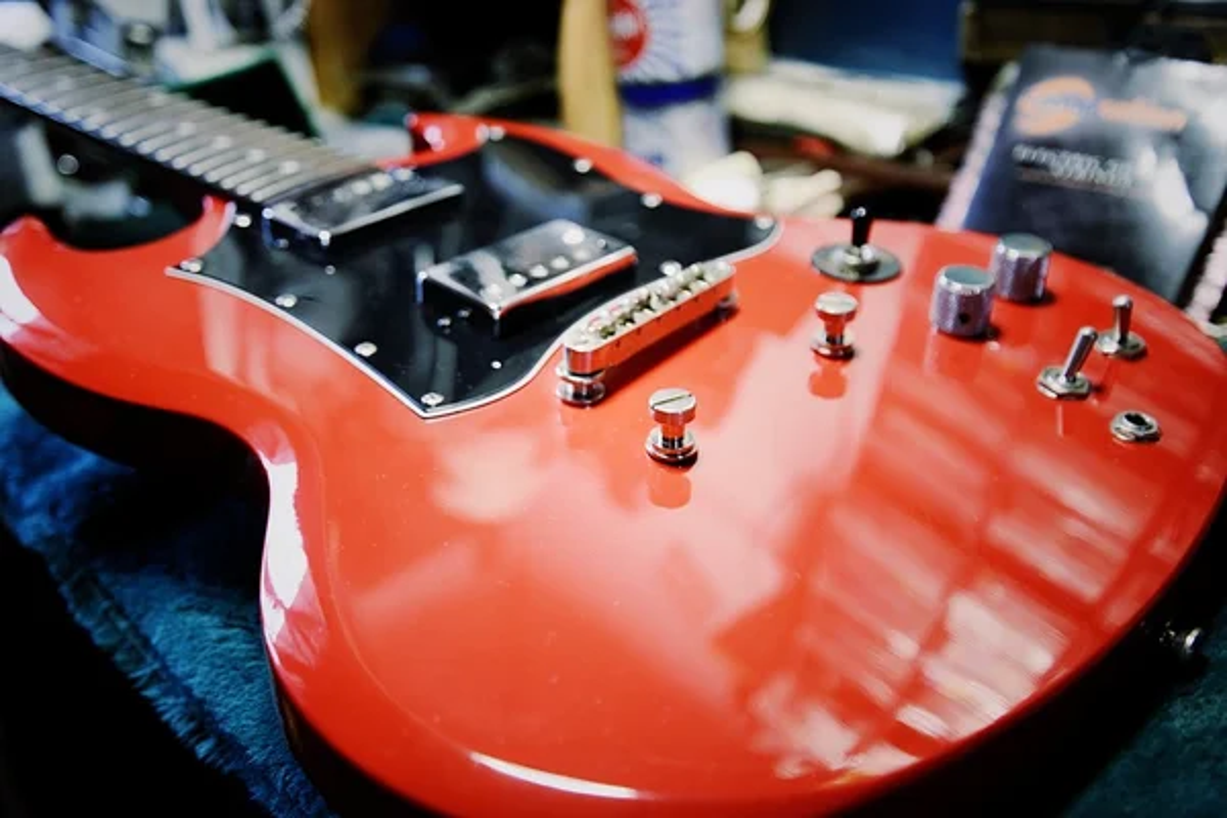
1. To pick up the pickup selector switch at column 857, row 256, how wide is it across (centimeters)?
approx. 3 centimetres
